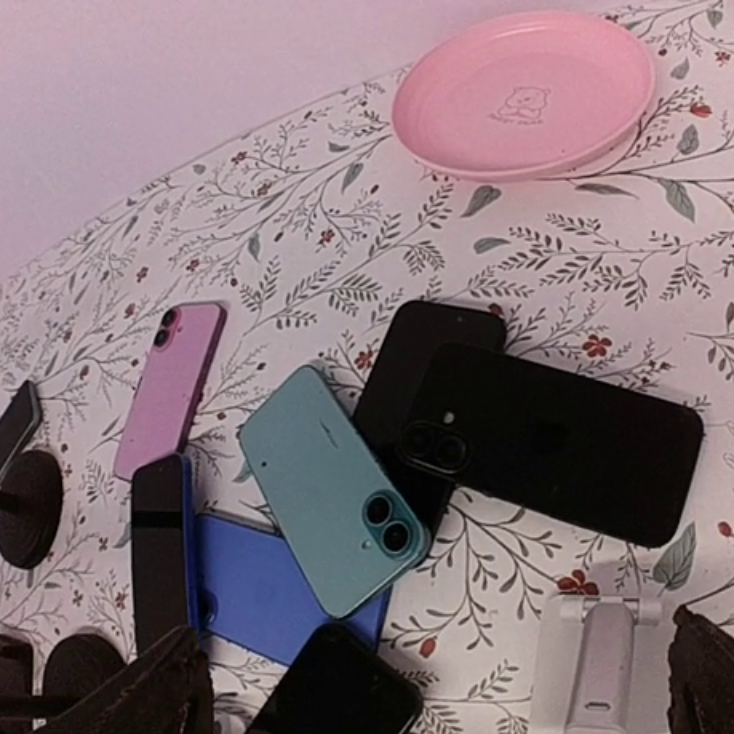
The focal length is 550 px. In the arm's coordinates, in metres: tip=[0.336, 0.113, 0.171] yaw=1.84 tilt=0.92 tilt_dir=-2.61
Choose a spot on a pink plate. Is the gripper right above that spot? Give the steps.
Pink plate: at (531, 95)
Spot straight below the gripper: (553, 629)
Gap right in the image ~ 0.031 m, after correcting for the viewing angle (in raw pixels, the point is left of the landing spot)
Gap up in the image ~ 0.357 m
Image right, in the arm's axes = (cos(yaw), sin(yaw)) = (cos(1.84), sin(1.84)) = (-0.266, 0.964)
Image up, in the arm's axes = (-sin(yaw), cos(yaw)) = (-0.964, -0.266)
Move = gap right * image right + gap up * image up = 0.031 * (-0.266, 0.964) + 0.357 * (-0.964, -0.266) = (-0.352, -0.065) m
New position = tip + move = (0.336, 0.113) + (-0.352, -0.065) = (-0.016, 0.048) m
Distance to move = sqrt((-0.352)**2 + (-0.065)**2) = 0.358 m
Lined up (within 0.02 m)? 0.358 >= 0.02, so no
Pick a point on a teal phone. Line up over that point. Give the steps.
Teal phone: at (354, 534)
Spot straight below the gripper: (553, 629)
Gap right in the image ~ -0.095 m
Gap up in the image ~ 0.051 m
Image right, in the arm's axes = (cos(yaw), sin(yaw)) = (cos(1.84), sin(1.84)) = (-0.266, 0.964)
Image up, in the arm's axes = (-sin(yaw), cos(yaw)) = (-0.964, -0.266)
Move = gap right * image right + gap up * image up = -0.095 * (-0.266, 0.964) + 0.051 * (-0.964, -0.266) = (-0.024, -0.105) m
New position = tip + move = (0.336, 0.113) + (-0.024, -0.105) = (0.312, 0.008) m
Distance to move = sqrt((-0.024)**2 + (-0.105)**2) = 0.108 m
Already lined up (within 0.02 m)? 0.108 >= 0.02, so no
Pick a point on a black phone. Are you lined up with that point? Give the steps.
Black phone: at (424, 327)
Spot straight below the gripper: (553, 629)
Gap right in the image ~ -0.058 m
Gap up in the image ~ 0.170 m
Image right, in the arm's axes = (cos(yaw), sin(yaw)) = (cos(1.84), sin(1.84)) = (-0.266, 0.964)
Image up, in the arm's axes = (-sin(yaw), cos(yaw)) = (-0.964, -0.266)
Move = gap right * image right + gap up * image up = -0.058 * (-0.266, 0.964) + 0.170 * (-0.964, -0.266) = (-0.148, -0.101) m
New position = tip + move = (0.336, 0.113) + (-0.148, -0.101) = (0.188, 0.012) m
Distance to move = sqrt((-0.148)**2 + (-0.101)**2) = 0.179 m
Lined up (within 0.02 m)? 0.179 >= 0.02, so no
